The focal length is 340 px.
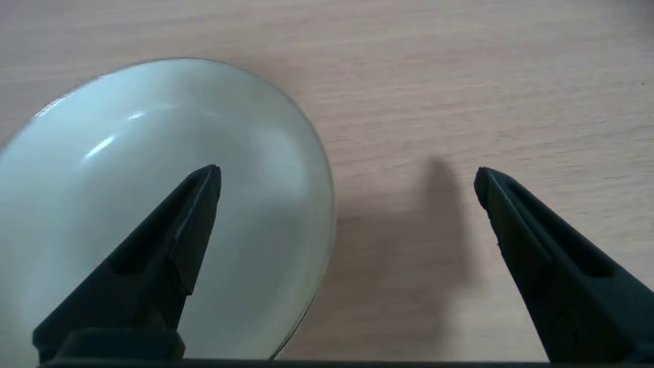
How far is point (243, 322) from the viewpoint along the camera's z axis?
4.92 inches

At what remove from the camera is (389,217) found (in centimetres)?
13.5

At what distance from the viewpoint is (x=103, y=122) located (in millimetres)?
155

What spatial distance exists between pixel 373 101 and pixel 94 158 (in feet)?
0.436

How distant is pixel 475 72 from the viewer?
0.166 metres

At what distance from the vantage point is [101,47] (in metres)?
0.194

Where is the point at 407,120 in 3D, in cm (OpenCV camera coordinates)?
(3.8, -2.9, 15.6)

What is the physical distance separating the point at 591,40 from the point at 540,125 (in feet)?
0.216

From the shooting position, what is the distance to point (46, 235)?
140mm

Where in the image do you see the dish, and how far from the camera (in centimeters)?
(112, 184), 14.9 centimeters

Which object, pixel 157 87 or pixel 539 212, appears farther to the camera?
pixel 157 87

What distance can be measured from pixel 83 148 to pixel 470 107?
0.180 m

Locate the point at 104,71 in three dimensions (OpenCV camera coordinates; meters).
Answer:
(-0.122, -0.062, 0.184)

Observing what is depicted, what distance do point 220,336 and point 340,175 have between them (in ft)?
0.258

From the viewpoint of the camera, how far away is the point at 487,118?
153mm

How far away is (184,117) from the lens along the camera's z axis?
161mm

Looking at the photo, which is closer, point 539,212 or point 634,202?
point 539,212

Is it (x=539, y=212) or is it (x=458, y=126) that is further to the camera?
(x=458, y=126)
